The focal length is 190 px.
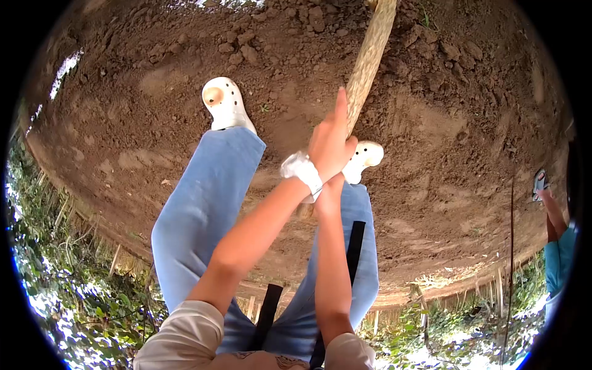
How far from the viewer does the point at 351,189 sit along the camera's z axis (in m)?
0.531

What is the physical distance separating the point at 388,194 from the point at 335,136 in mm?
624

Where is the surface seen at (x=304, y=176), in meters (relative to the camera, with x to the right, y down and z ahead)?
(0.014, -0.011, 0.244)

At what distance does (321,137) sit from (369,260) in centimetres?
32.4

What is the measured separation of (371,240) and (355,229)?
0.181 feet

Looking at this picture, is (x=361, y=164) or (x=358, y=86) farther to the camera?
(x=361, y=164)

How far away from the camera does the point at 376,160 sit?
51.8 cm

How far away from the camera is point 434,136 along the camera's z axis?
0.495 metres

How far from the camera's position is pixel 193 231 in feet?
0.923

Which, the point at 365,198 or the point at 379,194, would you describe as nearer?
the point at 365,198

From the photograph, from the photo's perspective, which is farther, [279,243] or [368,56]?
[279,243]

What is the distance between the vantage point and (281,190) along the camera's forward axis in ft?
0.838

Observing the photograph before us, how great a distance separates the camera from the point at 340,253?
1.003 feet

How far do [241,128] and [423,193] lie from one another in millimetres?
804

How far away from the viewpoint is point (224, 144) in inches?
16.26

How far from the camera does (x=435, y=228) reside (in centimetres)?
93.5

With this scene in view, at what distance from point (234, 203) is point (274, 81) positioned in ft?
1.083

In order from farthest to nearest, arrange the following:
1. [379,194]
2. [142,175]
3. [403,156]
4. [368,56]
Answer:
1. [142,175]
2. [379,194]
3. [403,156]
4. [368,56]

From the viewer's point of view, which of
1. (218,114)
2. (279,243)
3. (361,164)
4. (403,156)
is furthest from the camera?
(279,243)

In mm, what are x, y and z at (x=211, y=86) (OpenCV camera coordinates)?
(-220, -264, 422)

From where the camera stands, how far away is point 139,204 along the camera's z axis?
1.269 m

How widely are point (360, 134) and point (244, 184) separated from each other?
38.0 centimetres

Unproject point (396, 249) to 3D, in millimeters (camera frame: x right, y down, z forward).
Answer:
(741, 459, 1170)
